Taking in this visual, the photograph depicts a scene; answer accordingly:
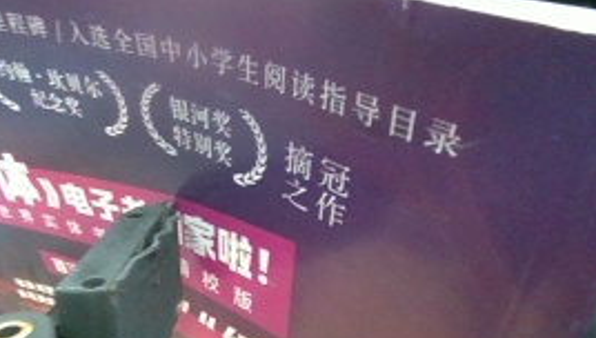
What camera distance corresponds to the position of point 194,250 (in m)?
0.105

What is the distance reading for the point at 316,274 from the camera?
0.103 m

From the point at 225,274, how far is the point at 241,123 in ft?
0.117

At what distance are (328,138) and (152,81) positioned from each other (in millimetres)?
40

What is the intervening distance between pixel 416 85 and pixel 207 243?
0.166 feet

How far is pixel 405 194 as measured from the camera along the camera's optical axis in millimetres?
83

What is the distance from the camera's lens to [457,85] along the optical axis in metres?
0.070

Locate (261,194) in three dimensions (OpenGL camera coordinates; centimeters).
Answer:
(-0.8, -0.5, -10.0)

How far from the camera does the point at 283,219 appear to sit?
100mm

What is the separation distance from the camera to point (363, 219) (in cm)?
9.0

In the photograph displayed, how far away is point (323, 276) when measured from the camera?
102 mm

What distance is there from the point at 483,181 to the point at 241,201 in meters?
0.050

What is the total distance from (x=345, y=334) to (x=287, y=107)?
0.053 meters

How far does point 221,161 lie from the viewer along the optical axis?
4.00 inches

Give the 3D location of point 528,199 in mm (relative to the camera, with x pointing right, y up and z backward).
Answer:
(34, -5, -72)

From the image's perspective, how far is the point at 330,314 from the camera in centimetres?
10.6

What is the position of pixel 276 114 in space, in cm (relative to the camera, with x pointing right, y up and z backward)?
(-0.4, 1.0, -8.9)

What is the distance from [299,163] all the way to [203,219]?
0.022 m
